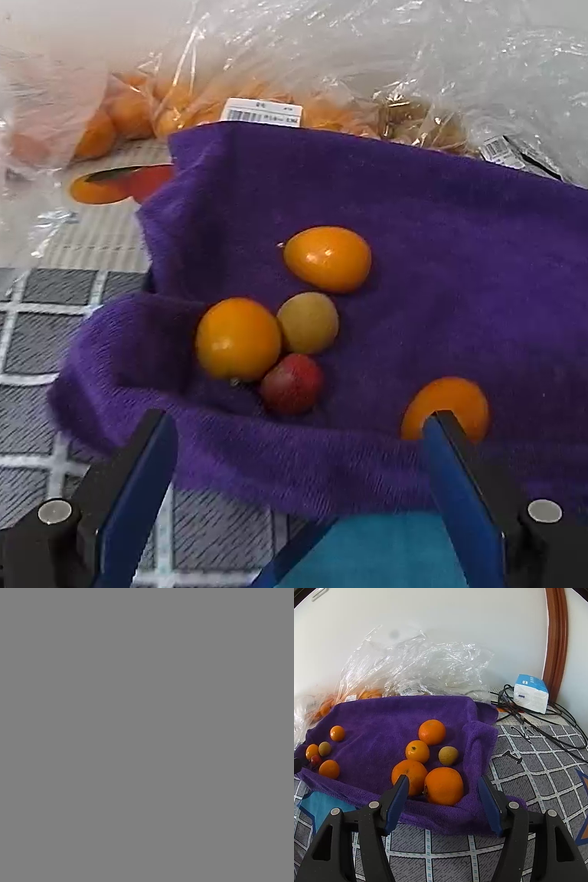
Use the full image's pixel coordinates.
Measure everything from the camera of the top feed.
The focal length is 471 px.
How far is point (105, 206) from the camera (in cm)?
27.5
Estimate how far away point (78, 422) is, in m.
0.159
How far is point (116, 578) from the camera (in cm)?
6.4
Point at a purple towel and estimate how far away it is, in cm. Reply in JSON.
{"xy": [461, 226], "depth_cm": 28.5}
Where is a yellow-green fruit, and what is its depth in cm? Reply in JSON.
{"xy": [309, 322], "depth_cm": 19.2}
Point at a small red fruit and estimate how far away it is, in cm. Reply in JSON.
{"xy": [292, 384], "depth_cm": 17.5}
